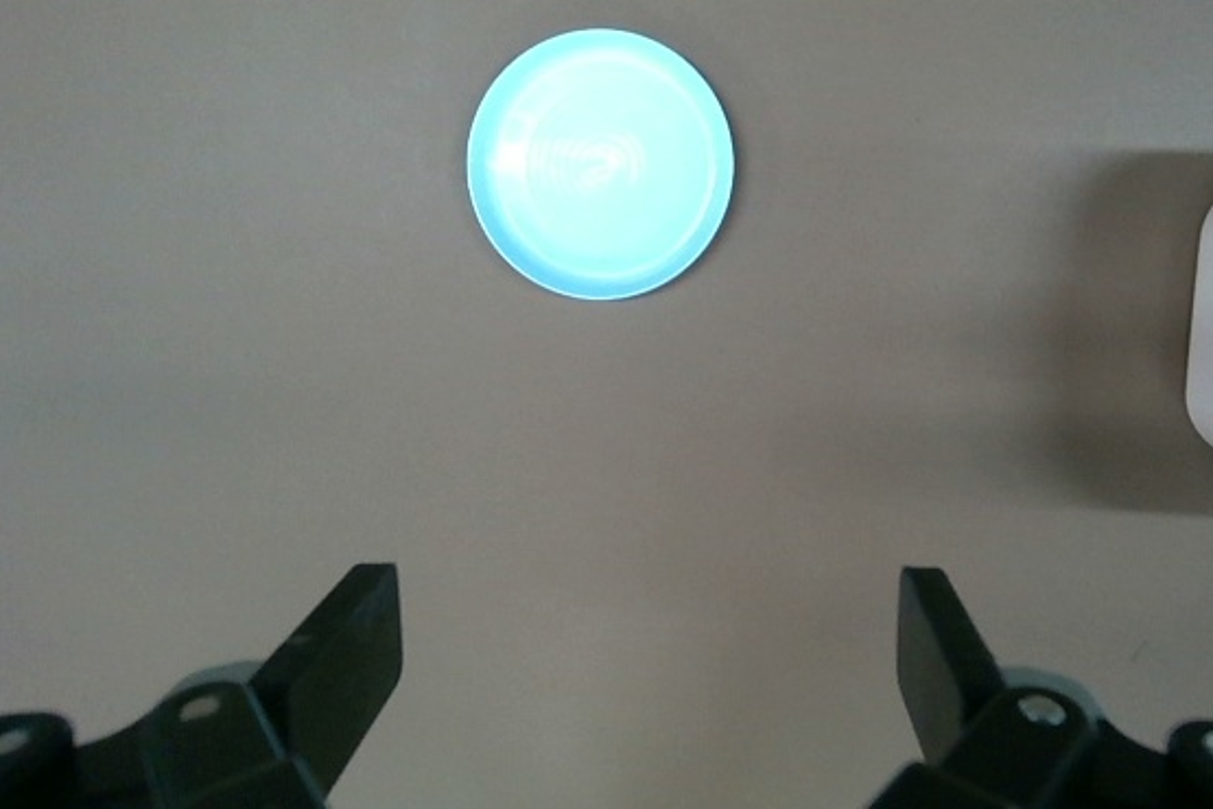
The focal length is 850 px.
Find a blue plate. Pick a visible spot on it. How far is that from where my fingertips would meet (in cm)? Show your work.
Where the fingertips would meet: at (648, 614), depth ~ 16.4 cm
Blue plate: at (599, 147), depth ~ 59.3 cm
Forward = object depth - fingertip depth = 59.3 - 16.4 = 42.9 cm
Right of the fingertips ~ -6.1 cm
Down from the fingertips ~ -16.4 cm
Total distance = sqrt(forward**2 + right**2 + down**2) = sqrt(42.9**2 + (-6.1)**2 + (-16.4)**2) = 46.3 cm
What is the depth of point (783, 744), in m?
0.63
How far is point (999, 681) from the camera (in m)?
0.12
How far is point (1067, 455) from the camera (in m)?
0.61
